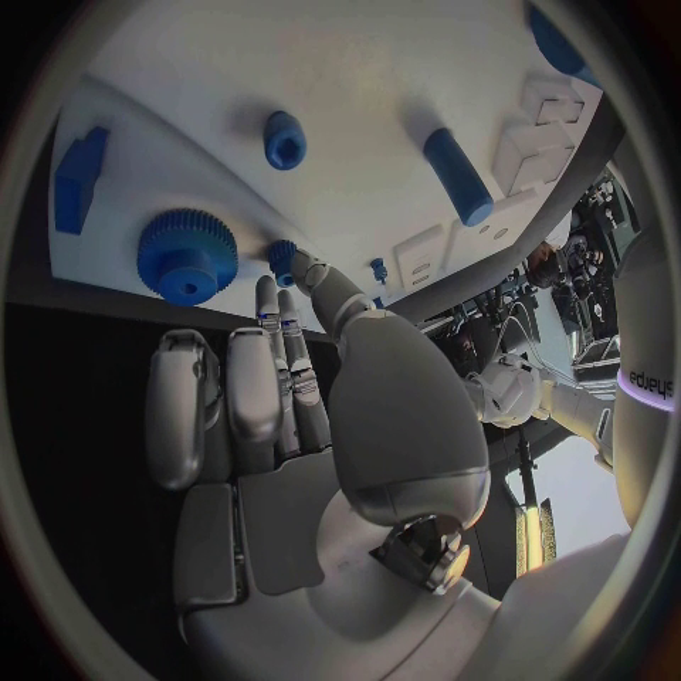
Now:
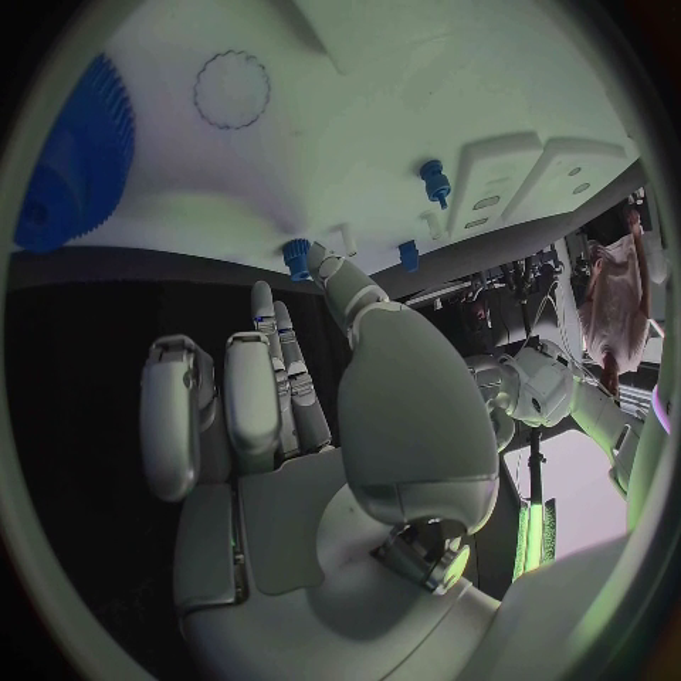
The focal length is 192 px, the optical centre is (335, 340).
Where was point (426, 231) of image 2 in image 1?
[383, 292]
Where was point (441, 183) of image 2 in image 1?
[382, 271]
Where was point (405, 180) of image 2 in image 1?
[362, 270]
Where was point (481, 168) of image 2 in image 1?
[406, 256]
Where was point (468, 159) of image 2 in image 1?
[397, 254]
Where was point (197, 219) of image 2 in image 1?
[249, 297]
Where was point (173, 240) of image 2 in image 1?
[231, 307]
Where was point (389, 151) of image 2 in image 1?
[350, 261]
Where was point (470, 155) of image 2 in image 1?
[397, 251]
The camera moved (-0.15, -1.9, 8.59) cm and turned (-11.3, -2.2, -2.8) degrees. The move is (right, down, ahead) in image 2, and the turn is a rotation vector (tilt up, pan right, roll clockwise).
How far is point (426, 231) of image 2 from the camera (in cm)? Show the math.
Same point in image 1: (383, 292)
Lens distortion: too large to triangulate
Depth ≈ 17.0 cm
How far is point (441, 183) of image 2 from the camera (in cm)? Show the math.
Same point in image 1: (382, 271)
Lens distortion: too large to triangulate
Depth ≈ 8.2 cm
